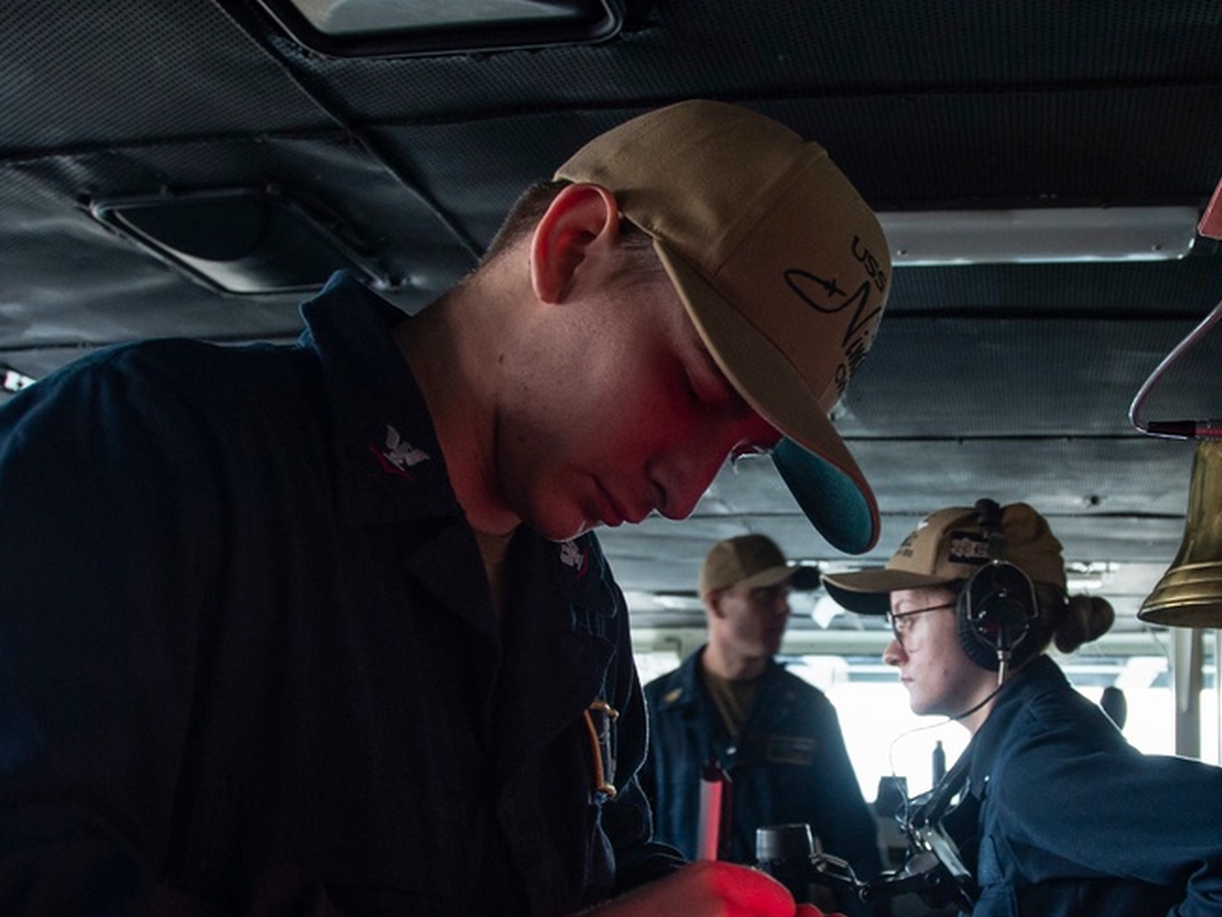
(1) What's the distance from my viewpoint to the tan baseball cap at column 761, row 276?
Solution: About 102 cm
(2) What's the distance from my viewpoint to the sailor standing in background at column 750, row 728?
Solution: About 296 cm
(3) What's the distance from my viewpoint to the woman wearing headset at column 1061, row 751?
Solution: About 188 cm
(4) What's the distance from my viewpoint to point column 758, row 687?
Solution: About 304 cm
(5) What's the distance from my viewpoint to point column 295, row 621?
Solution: About 96 cm
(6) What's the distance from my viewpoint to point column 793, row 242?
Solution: About 103 cm
